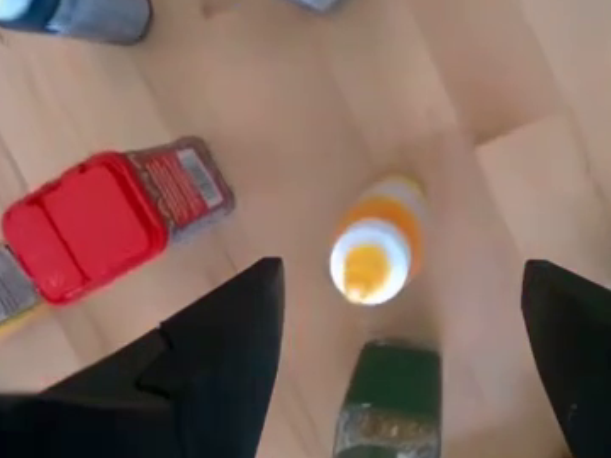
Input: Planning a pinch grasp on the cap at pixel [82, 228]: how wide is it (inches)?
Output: 1.7
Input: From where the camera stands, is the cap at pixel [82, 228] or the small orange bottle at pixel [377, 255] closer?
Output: small orange bottle
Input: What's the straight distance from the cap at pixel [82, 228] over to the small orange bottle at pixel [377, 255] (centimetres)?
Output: 12.2
